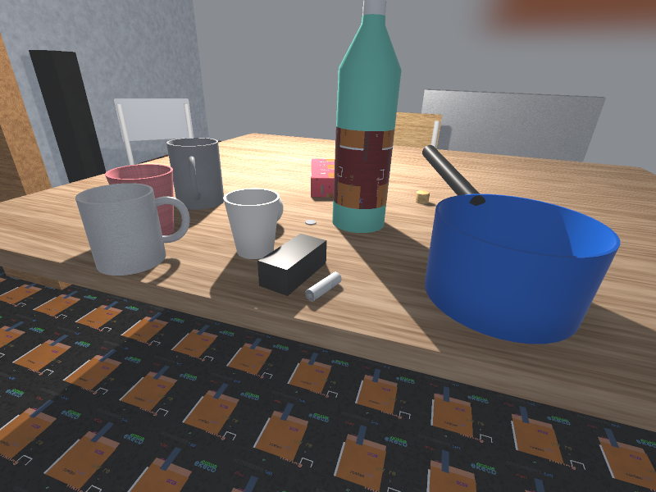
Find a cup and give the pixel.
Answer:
(252, 220)

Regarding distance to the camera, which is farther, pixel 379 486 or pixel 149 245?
pixel 379 486

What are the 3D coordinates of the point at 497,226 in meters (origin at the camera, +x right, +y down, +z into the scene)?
(0.220, -0.025, 0.450)

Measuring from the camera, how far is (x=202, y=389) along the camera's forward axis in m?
1.231

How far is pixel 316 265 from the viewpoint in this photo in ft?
1.418

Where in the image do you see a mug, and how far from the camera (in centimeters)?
(203, 169), 59.4 centimeters

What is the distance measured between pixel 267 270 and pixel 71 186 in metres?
0.583

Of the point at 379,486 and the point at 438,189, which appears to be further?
the point at 379,486

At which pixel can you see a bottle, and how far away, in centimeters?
(366,125), 47.8 centimeters

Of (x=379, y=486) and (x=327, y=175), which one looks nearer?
(x=327, y=175)

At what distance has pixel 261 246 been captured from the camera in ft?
1.491

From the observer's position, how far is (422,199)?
0.680 meters

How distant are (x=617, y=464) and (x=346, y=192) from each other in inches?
48.30

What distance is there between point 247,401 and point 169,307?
921 millimetres

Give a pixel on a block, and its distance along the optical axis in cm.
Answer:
(292, 264), 38.4 cm

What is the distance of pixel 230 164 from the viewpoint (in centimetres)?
92.4

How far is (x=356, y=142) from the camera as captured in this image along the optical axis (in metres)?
0.490

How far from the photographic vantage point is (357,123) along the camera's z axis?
47.9 cm

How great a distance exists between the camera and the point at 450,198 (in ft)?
1.371

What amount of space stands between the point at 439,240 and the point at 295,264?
0.156 metres

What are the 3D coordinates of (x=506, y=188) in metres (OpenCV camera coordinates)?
(0.415, -0.135, 0.805)
